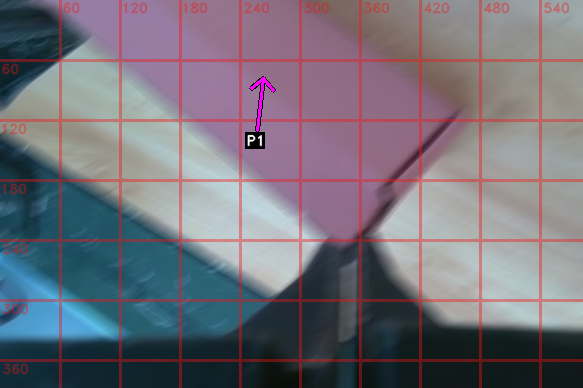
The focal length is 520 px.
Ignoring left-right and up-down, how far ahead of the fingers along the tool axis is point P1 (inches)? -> 1.7 inches
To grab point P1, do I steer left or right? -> left
